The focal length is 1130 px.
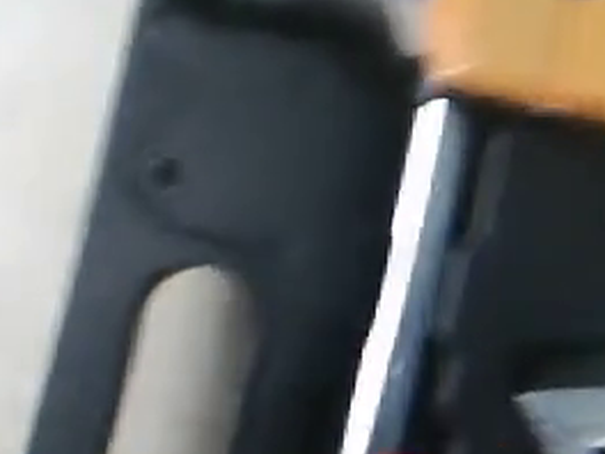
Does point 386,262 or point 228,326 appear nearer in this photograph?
point 386,262

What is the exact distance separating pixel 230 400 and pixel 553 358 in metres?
0.08

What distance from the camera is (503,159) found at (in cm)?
17.7

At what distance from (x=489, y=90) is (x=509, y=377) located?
0.04 metres

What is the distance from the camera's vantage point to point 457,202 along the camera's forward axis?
0.18 meters

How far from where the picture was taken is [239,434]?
0.608ft

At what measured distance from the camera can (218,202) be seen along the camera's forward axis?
0.19 m

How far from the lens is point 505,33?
0.562 ft

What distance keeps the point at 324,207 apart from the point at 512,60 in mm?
38

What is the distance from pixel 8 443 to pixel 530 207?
0.13 meters

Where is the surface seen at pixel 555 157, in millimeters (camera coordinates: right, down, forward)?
(40, -11, 176)

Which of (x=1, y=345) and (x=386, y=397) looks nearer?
(x=386, y=397)

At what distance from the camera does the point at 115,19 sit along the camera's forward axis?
241mm

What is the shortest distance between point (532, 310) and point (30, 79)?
0.12 meters

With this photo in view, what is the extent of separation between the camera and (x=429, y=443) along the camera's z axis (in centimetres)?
17.7

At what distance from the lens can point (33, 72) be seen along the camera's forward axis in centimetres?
24.4

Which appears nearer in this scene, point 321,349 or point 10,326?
point 321,349

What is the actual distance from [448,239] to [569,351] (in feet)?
0.08

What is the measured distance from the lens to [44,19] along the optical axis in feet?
0.80

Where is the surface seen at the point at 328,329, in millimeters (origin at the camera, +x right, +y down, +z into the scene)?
(4, 16, 181)

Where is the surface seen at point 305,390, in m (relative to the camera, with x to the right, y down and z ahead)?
(0.001, 0.026, 0.182)
